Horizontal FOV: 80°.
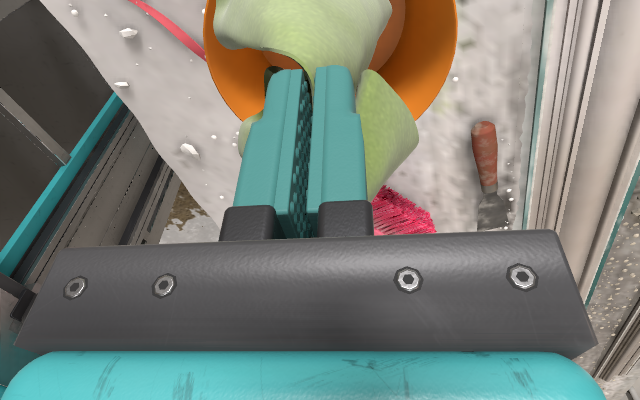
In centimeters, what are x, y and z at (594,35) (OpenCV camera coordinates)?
(25.8, -15.5, 35.7)

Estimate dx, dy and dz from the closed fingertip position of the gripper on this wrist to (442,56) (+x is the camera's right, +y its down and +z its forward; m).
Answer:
(0.102, -0.090, 0.187)

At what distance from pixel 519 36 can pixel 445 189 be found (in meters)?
0.21

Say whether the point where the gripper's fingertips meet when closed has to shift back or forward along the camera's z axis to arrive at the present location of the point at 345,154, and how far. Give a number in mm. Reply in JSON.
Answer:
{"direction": "back", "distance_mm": 39}

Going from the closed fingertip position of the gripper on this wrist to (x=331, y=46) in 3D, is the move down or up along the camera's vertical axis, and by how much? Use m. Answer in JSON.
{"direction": "up", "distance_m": 0.024}

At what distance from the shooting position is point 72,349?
0.218 feet

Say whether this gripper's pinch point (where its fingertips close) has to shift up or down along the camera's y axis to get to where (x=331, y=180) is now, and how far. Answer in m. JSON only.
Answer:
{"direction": "down", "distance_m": 0.024}

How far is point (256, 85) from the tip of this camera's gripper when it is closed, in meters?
0.26

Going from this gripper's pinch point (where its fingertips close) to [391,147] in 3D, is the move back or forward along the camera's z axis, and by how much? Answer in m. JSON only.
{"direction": "forward", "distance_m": 0.021}

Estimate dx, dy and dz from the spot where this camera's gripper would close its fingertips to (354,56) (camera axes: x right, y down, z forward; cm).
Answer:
(1.4, -2.6, 1.7)

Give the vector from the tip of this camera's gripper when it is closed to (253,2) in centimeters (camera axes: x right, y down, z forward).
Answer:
(-2.5, -4.8, 2.0)

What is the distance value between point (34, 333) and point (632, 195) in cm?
68.1

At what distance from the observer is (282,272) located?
2.63 inches

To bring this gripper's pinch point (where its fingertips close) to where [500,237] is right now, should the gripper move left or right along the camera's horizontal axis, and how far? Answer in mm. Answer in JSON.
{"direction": "right", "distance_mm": 31}

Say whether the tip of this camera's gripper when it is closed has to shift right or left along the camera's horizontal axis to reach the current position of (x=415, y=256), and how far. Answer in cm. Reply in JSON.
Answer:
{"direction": "right", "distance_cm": 1.7}

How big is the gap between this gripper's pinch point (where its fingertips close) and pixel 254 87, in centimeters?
25.8

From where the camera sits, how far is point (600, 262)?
64.2 centimetres

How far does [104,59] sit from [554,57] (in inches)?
17.99

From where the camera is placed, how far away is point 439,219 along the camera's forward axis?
0.57m

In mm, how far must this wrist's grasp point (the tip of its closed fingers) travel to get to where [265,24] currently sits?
39
